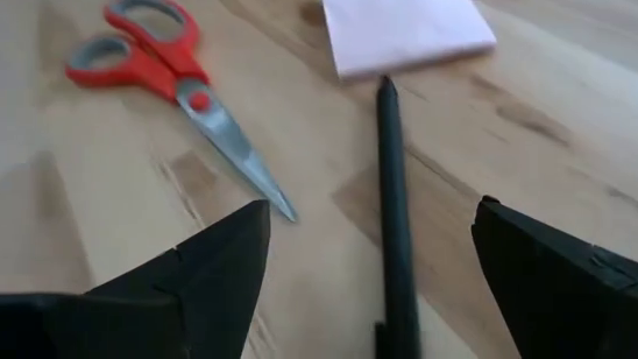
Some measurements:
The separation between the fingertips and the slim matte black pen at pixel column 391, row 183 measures 3 cm.
